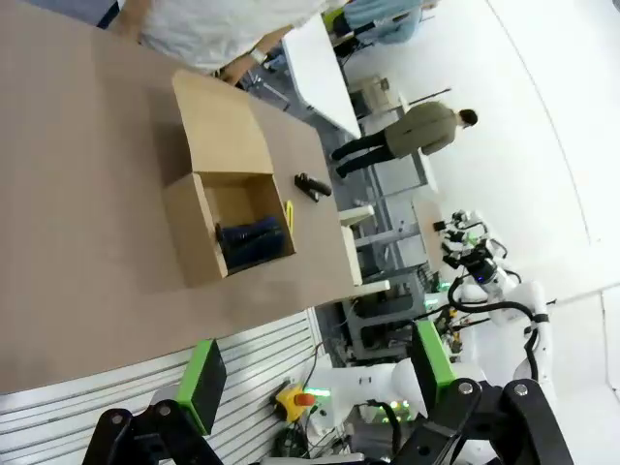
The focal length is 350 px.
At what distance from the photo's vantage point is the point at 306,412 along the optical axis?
36.05 inches

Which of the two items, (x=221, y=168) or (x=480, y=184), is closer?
(x=221, y=168)

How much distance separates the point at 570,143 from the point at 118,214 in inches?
177.55

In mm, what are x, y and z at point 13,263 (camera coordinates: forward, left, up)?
(323, 369, -33)

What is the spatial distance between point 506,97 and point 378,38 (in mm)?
2211

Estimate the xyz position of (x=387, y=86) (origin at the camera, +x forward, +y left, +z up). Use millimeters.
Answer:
(4156, -981, 1935)

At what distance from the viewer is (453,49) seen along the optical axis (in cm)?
393.6

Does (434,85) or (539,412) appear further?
(434,85)

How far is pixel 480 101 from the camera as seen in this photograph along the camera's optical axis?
381.4cm

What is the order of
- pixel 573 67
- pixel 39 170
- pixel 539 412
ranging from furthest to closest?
1. pixel 573 67
2. pixel 39 170
3. pixel 539 412

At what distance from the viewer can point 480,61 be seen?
3765 millimetres

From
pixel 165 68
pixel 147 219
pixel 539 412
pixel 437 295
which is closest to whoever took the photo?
pixel 539 412

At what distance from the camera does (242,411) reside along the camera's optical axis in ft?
2.515

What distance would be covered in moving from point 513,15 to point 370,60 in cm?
221.2

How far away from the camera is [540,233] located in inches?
138.01

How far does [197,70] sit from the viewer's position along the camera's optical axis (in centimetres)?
75.8

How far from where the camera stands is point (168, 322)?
52.3 centimetres

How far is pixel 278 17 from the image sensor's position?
2.251 feet

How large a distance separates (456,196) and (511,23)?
2554 mm

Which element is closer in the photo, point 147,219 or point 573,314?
point 147,219

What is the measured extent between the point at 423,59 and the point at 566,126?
6.776ft

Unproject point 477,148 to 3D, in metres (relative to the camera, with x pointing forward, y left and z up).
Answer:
(3.866, -2.030, 1.084)

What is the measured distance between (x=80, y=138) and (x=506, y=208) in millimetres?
4224
